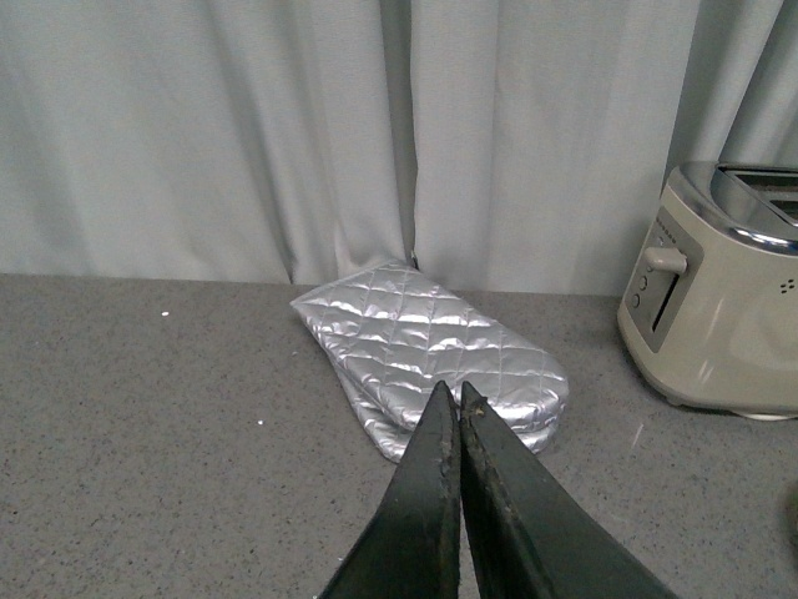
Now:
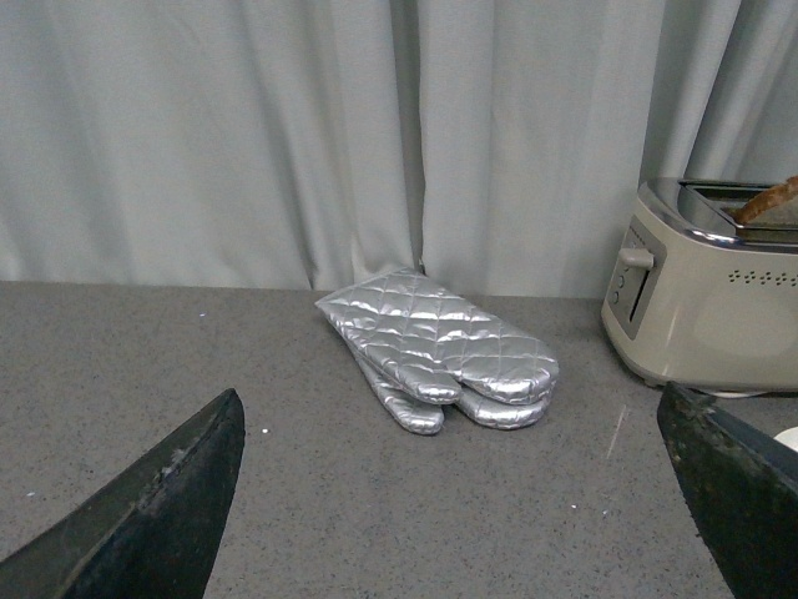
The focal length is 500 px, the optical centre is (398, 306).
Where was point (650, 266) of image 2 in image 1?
[681, 270]
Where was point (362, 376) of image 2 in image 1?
[341, 390]
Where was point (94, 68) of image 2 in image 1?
[20, 22]
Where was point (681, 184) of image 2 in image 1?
[720, 169]
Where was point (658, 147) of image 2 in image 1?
[691, 124]
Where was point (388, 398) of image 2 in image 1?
[369, 421]
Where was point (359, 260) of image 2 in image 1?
[344, 251]
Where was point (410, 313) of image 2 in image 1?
[399, 316]
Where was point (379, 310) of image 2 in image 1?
[363, 311]
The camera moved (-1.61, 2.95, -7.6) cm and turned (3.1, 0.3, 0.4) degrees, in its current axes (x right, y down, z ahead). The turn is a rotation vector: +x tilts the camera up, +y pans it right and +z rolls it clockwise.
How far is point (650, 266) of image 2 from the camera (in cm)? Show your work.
Match in image 1: (681, 270)
Lens distortion: small
Without the rotation = (681, 270) rotated by (-3.1, -0.3, -0.4) degrees = (677, 295)
Shift in y = 295 - 266 = 29 px
Pixels from centre = 295 - 306 = -11 px
Depth = (focal length * move down - pixels from centre * move ahead) / shift = (500 * 2.95 - (-11) * (-7.6)) / 29 = (1475 - 83.6) / 29 = 1391.4 / 29 = 48.0 cm
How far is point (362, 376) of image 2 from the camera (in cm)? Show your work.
Match in image 1: (341, 390)
Lens distortion: small
Without the rotation = (341, 390) rotated by (-3.1, -0.3, -0.4) degrees = (338, 419)
Shift in y = 419 - 376 = 43 px
Pixels from centre = 419 - 306 = 113 px
Depth = (focal length * move down - pixels from centre * move ahead) / shift = (500 * 2.95 - 113 * (-7.6)) / 43 = (1475 - (-858.8)) / 43 = 2333.8 / 43 = 54.3 cm
